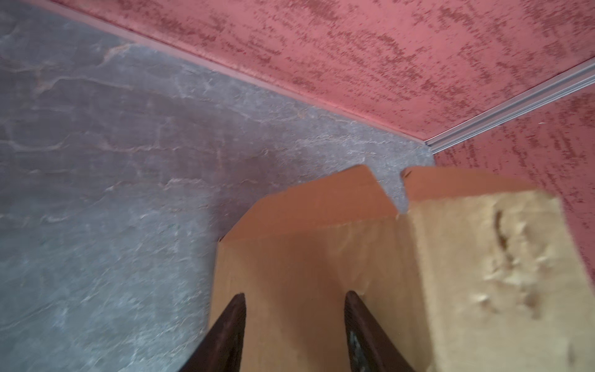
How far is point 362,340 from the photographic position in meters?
0.071

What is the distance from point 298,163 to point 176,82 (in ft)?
0.634

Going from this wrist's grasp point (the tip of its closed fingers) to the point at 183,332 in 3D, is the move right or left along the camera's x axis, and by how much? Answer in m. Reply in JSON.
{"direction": "left", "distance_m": 0.107}

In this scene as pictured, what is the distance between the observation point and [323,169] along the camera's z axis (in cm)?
35.7

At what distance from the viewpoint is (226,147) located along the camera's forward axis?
0.914 feet

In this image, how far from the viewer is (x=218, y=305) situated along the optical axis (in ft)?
0.663

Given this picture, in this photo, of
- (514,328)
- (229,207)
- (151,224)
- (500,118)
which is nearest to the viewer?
(514,328)

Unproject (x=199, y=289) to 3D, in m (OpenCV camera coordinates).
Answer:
(-0.100, 0.102, 0.217)

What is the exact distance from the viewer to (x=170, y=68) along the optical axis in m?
0.271

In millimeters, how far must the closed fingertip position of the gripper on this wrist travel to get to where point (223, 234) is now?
172

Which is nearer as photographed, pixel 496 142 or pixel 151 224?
pixel 151 224

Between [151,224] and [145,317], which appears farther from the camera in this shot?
[151,224]

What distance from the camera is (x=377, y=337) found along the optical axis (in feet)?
0.222

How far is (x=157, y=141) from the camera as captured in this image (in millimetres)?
239

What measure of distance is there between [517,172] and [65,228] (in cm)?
77.3

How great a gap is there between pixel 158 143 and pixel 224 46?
168 mm

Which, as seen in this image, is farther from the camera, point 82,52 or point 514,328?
point 82,52

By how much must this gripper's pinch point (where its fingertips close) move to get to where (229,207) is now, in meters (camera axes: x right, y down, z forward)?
(-0.081, -0.024, 0.162)

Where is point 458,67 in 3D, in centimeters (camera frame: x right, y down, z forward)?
(28.9, -19.5, 37.0)

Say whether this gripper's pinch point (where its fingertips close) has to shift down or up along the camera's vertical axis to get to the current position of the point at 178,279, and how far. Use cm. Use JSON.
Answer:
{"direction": "down", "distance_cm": 3.9}

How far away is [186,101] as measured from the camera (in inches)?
10.58

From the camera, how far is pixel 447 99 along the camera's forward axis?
45.2cm

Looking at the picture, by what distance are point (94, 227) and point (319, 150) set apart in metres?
0.298

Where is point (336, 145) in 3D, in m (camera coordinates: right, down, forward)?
(0.076, -0.068, 0.390)

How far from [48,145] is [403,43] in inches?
17.45

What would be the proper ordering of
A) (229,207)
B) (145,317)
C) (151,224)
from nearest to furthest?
(145,317), (151,224), (229,207)

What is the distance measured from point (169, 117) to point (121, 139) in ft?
0.181
